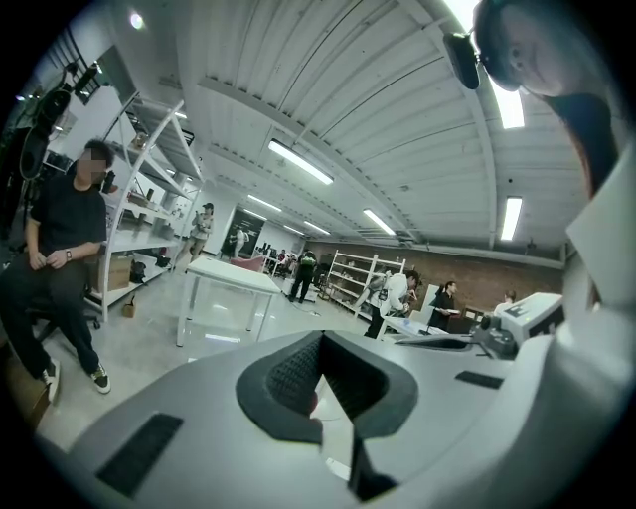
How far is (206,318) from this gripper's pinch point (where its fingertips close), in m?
2.181

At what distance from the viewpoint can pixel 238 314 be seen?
2025 millimetres

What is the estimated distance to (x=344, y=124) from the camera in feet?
5.403

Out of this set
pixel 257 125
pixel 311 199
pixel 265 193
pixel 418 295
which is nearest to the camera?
pixel 257 125

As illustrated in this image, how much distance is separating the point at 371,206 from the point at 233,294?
3.662 metres

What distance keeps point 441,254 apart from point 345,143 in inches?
140.00

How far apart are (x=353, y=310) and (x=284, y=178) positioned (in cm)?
443.9

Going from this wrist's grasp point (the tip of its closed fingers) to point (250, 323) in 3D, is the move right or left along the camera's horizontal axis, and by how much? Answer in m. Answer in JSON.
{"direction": "left", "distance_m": 0.911}

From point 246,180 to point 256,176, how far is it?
2.315ft

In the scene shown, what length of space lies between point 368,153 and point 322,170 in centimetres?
78.3

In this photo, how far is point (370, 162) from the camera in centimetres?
218.8

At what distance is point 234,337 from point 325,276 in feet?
13.022

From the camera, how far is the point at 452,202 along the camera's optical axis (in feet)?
7.063

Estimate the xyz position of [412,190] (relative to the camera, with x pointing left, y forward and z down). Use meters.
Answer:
(-1.724, 2.402, -1.172)

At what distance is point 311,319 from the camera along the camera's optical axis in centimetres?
297.6

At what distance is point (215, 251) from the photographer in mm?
4728

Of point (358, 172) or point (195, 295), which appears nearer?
point (195, 295)

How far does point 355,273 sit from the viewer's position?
491.9 centimetres

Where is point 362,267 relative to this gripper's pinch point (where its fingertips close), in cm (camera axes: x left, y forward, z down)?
(-138.6, 469.9, 42.2)

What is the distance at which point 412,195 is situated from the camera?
8.294 ft

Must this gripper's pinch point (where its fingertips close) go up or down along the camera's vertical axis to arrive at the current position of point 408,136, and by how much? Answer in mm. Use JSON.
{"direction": "up", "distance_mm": 1557}

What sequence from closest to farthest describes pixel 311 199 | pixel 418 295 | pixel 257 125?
1. pixel 257 125
2. pixel 418 295
3. pixel 311 199

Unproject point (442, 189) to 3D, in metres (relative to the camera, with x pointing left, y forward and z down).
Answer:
(-2.093, 2.019, -1.094)

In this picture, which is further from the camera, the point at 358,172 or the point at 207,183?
the point at 207,183

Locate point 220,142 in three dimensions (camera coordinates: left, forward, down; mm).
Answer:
(2320, 2637, -2587)

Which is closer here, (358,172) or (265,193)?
(358,172)

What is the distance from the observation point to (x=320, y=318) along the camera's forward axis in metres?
3.220
